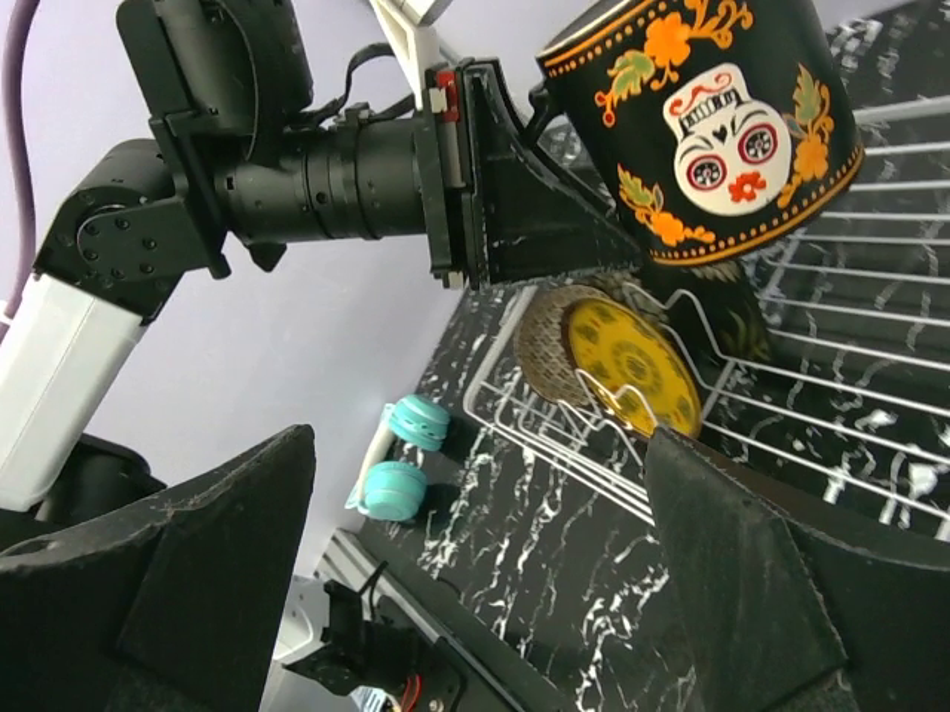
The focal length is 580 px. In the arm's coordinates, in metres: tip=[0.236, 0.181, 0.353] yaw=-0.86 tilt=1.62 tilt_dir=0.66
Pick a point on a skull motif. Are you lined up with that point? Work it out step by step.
Skull motif: at (698, 125)
Where the gripper would land if lowered vertically: (933, 691)
Error right in the picture ≈ 0.076 m (measured in the arm's xy plane; from this camera angle, the point appears left of the landing spot)
Error up in the picture ≈ 0.128 m
Picture right, in the arm's axes = (cos(yaw), sin(yaw)) = (cos(-0.86), sin(-0.86)) = (0.652, -0.758)
Picture up, in the arm's axes = (-sin(yaw), cos(yaw)) = (0.758, 0.652)
Move = error right * picture right + error up * picture up = 0.076 * (0.652, -0.758) + 0.128 * (0.758, 0.652) = (0.147, 0.026) m
New position = tip + move = (0.236, 0.181) + (0.147, 0.026) = (0.383, 0.207) m
Length of the move = sqrt(0.147^2 + 0.026^2) = 0.149 m
Lined up (within 0.02 m)? 0.149 >= 0.02, so no
